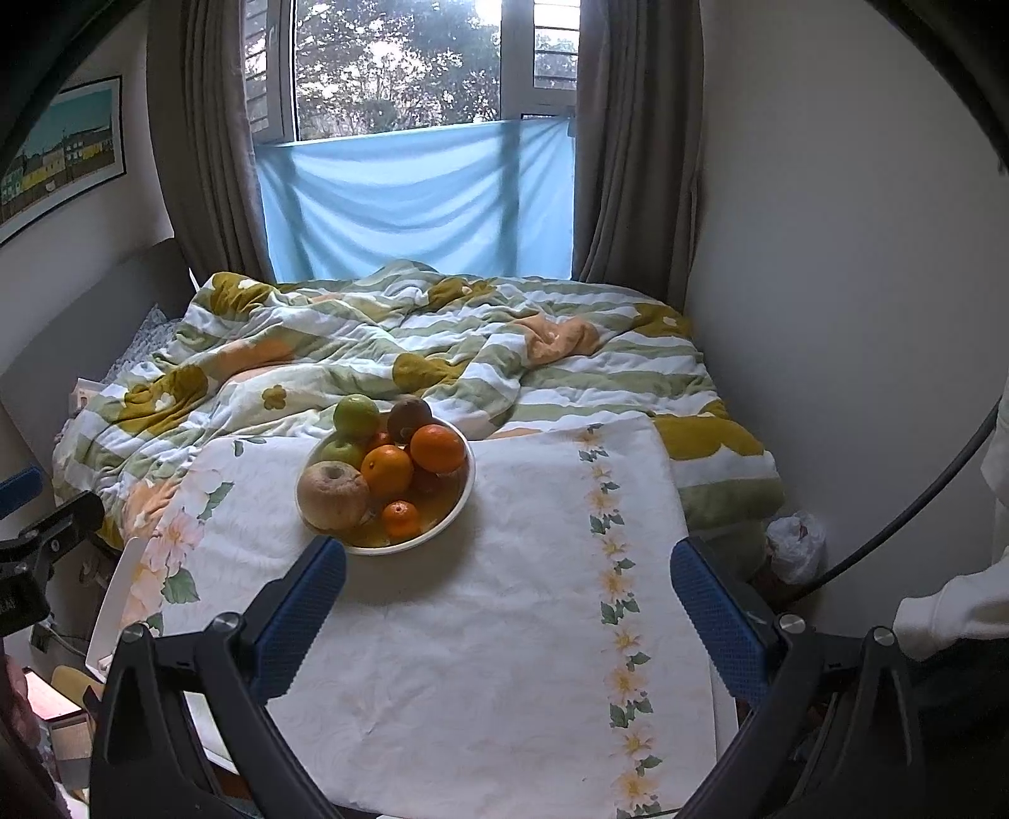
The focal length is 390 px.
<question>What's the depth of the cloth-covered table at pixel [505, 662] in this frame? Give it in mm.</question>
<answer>285 millimetres</answer>
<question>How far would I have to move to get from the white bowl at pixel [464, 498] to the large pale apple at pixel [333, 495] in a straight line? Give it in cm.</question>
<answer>12.5 centimetres</answer>
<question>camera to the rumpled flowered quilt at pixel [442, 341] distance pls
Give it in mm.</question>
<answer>993 millimetres</answer>
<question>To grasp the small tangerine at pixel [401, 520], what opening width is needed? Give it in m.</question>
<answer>0.040 metres</answer>
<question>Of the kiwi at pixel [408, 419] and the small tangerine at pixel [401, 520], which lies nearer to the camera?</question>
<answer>the small tangerine</answer>
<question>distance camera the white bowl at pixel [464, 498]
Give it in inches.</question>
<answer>14.6 inches</answer>
